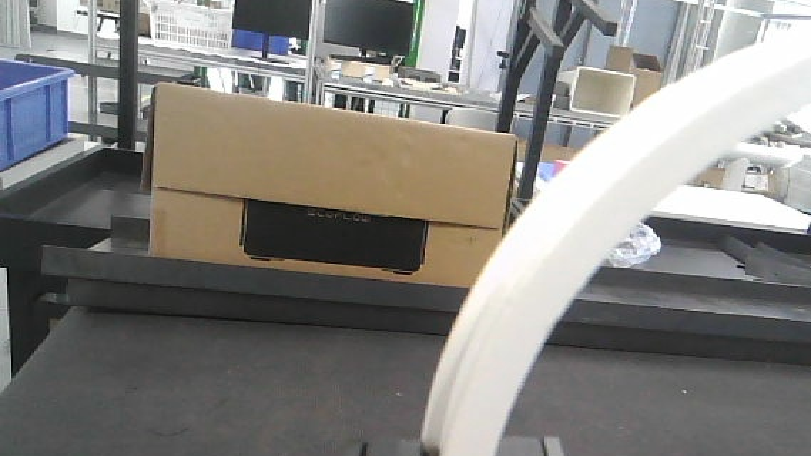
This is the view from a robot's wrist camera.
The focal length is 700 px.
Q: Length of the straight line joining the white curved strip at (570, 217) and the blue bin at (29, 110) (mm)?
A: They're about 1616mm apart.
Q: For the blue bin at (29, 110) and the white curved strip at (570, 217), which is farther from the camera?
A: It would be the blue bin.
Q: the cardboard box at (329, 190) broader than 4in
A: Yes.
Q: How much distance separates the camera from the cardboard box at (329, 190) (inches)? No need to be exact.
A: About 35in.
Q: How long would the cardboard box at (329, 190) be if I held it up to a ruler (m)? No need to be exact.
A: Around 0.45m long.
